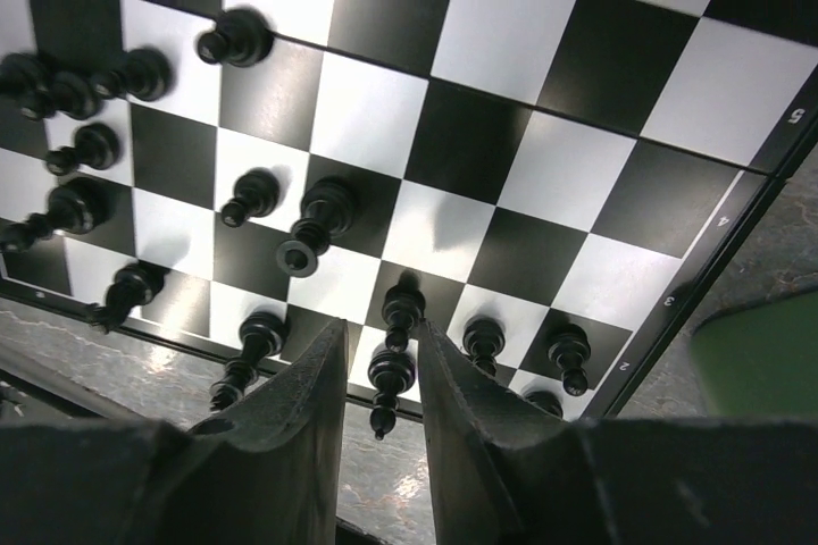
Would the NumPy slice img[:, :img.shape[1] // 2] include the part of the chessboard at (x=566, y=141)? no
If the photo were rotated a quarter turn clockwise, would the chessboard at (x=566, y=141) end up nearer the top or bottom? bottom
